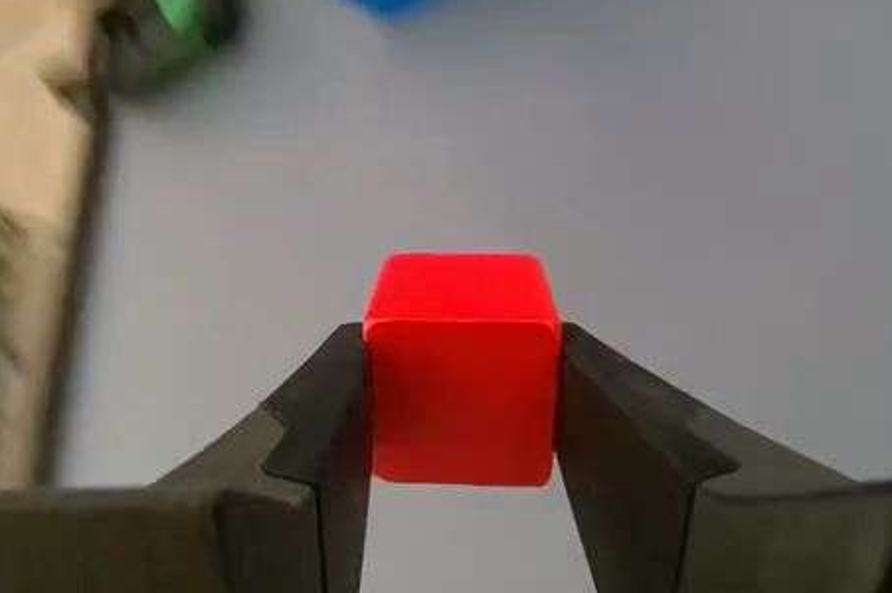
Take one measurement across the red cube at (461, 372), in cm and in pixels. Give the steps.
True span: about 3.9 cm
Edge pixels: (461, 254), (461, 483)
Span in the image = 483 - 254 = 229 px
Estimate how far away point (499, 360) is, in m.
0.094
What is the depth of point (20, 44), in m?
2.947
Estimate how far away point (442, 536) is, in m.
0.288
